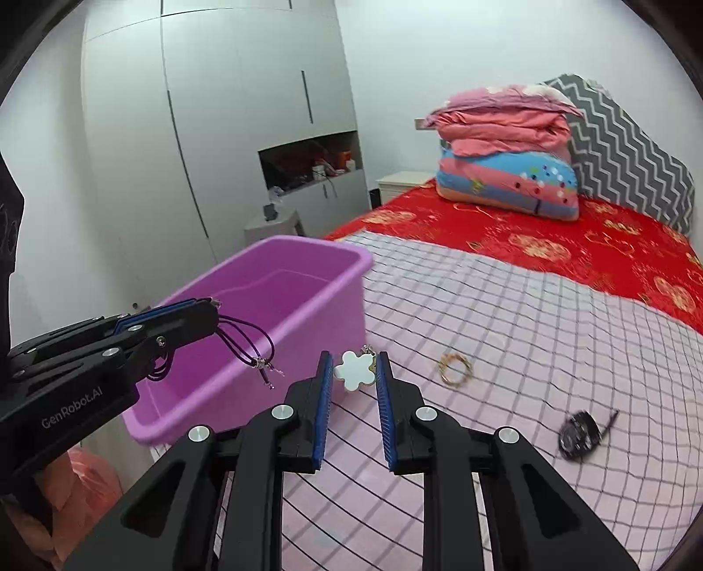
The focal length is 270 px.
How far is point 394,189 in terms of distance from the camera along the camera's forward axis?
5.781 ft

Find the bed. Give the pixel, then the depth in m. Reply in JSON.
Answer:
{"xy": [527, 334], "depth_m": 0.425}

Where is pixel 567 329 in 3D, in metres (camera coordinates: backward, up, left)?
(-0.411, -0.059, -0.426)

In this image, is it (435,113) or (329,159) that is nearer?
(435,113)

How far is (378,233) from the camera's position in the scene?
0.869 meters

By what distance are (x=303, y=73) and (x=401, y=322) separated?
2023 mm

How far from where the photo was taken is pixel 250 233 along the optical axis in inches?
54.98

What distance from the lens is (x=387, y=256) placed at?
2.408 feet

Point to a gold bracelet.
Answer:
(454,368)

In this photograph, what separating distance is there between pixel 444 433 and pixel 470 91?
1.308 m

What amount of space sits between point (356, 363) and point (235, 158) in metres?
1.724

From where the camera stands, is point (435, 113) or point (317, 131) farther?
point (317, 131)

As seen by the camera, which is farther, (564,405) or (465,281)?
(465,281)

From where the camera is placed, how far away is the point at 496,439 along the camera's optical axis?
63 millimetres

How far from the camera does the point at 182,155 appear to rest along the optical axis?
44.87 inches

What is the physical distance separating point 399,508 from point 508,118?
3.932 ft

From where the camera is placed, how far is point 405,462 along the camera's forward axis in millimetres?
64

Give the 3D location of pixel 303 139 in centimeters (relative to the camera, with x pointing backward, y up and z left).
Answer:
(-170.7, 117.8, 36.2)

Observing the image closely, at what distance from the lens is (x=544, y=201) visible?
0.782 m

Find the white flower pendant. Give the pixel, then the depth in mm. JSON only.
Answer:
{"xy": [353, 370], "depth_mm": 122}
